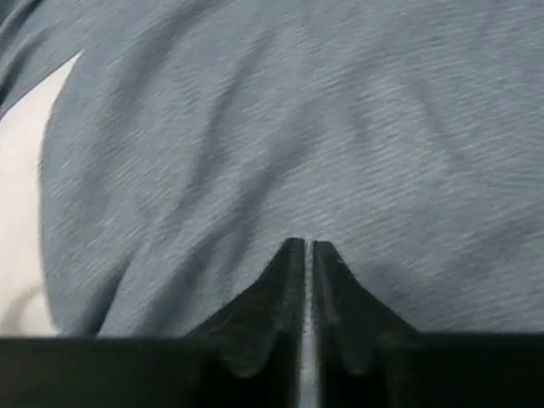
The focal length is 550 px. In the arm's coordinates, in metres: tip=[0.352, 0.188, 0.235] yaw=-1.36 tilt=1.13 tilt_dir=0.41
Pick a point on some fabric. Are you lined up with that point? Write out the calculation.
Fabric: pixel (202, 129)
Spot straight below the gripper: (437, 275)
Offset right in the picture ≈ -0.072 m
Offset up in the picture ≈ 0.057 m
Picture right, in the arm's axes = (cos(yaw), sin(yaw)) = (cos(-1.36), sin(-1.36)) = (0.209, -0.978)
Picture up, in the arm's axes = (-sin(yaw), cos(yaw)) = (0.978, 0.209)
Move = offset right * picture right + offset up * picture up = -0.072 * (0.209, -0.978) + 0.057 * (0.978, 0.209) = (0.041, 0.082) m
Target = tip + move = (0.352, 0.188) + (0.041, 0.082) = (0.393, 0.270) m
Distance to move = sqrt(0.041^2 + 0.082^2) = 0.092 m
Lined up (within 0.02 m)? 0.092 >= 0.02, so no
